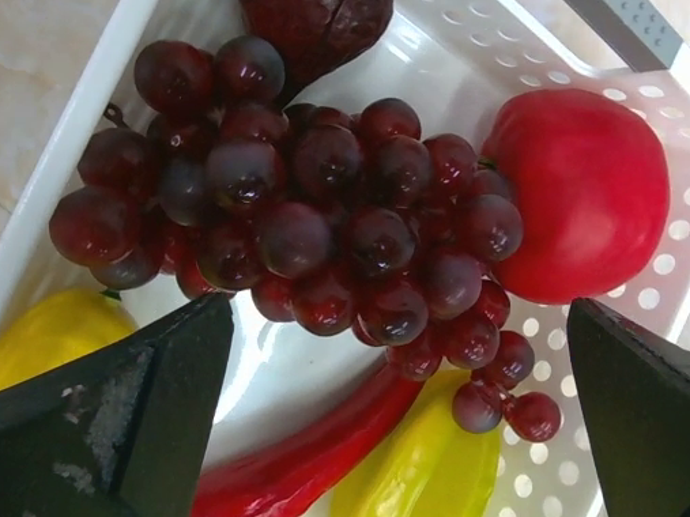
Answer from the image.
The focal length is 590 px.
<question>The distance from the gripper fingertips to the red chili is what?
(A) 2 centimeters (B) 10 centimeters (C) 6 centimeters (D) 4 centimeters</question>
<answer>B</answer>
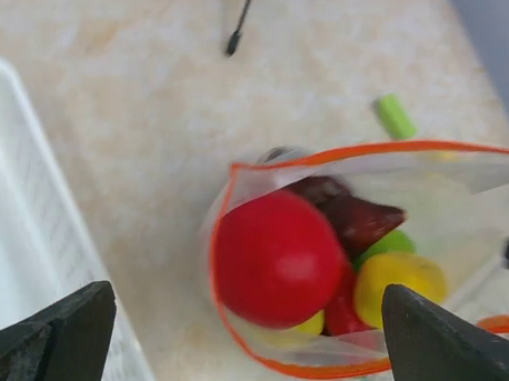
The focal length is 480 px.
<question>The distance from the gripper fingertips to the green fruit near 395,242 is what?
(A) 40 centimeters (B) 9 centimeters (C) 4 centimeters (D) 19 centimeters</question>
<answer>D</answer>
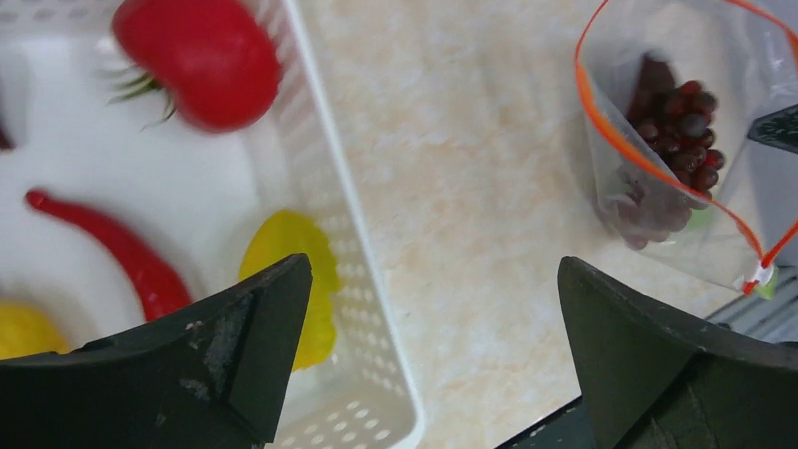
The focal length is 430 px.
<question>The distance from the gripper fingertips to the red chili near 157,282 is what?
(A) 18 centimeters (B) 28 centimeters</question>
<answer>A</answer>
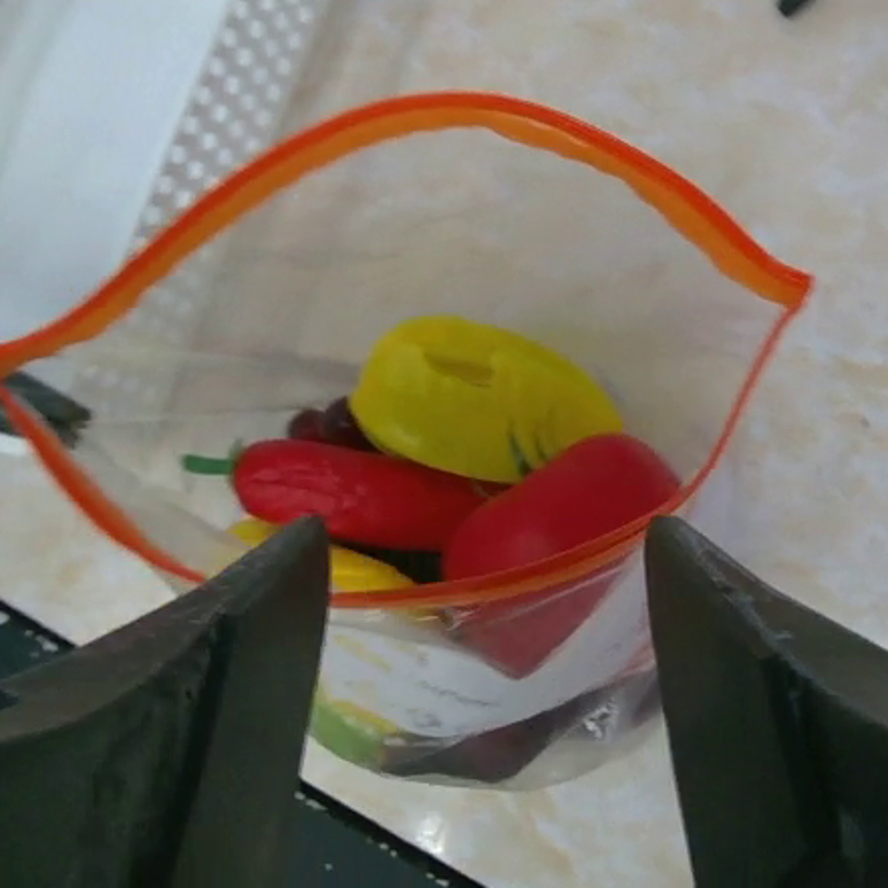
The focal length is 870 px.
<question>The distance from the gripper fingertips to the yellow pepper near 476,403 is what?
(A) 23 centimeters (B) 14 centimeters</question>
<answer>B</answer>
